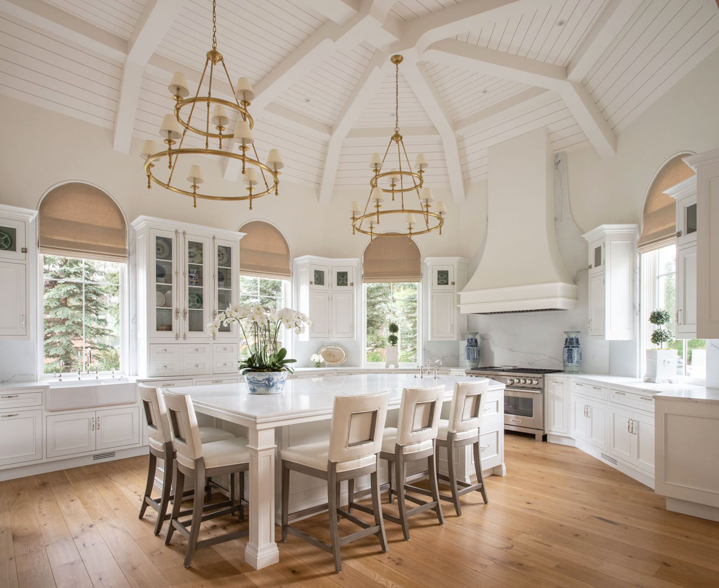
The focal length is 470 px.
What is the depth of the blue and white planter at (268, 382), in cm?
350.6
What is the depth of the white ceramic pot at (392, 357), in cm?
705.9
